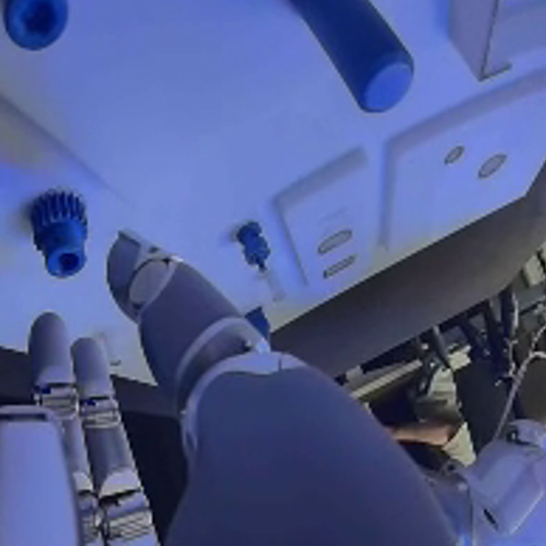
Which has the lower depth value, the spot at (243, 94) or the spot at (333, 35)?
the spot at (333, 35)
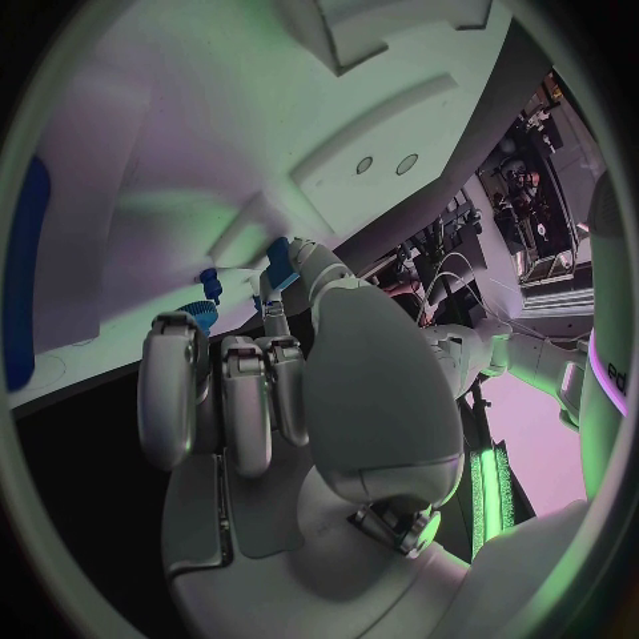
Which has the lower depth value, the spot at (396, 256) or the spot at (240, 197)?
the spot at (240, 197)
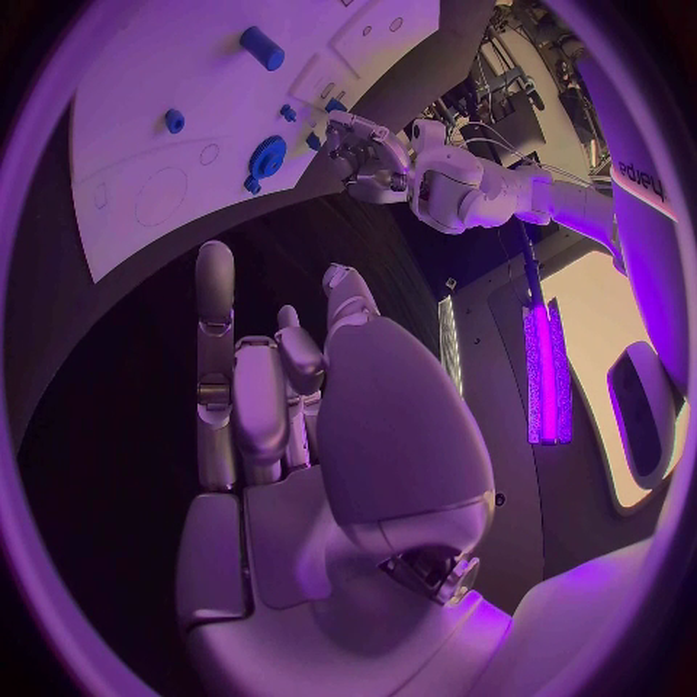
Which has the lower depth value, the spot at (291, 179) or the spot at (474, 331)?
the spot at (291, 179)
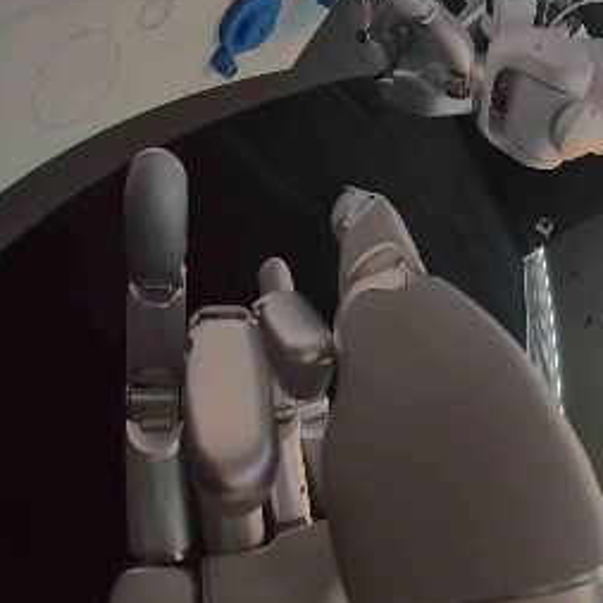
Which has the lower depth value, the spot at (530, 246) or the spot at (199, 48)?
the spot at (199, 48)
